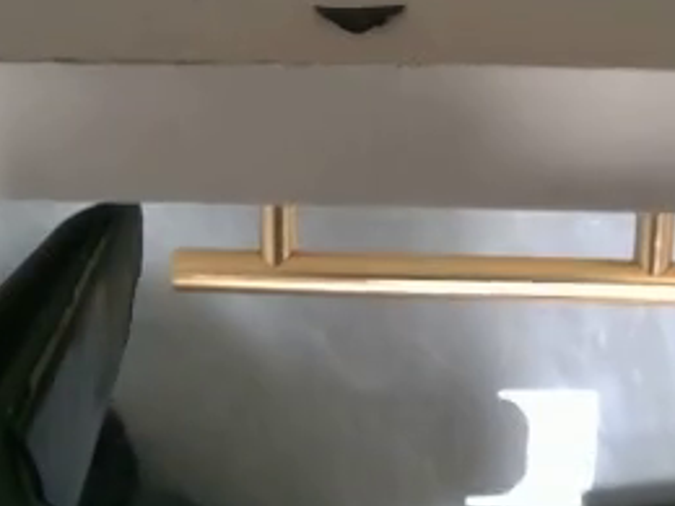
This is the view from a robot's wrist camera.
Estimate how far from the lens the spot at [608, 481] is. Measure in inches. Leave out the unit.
26.3
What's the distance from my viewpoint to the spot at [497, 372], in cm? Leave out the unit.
65.7
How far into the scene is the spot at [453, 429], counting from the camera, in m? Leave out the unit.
0.674
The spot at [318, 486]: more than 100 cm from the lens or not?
no
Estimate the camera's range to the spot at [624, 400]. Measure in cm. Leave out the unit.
64.9
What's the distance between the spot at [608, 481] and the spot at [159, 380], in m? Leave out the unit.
0.369
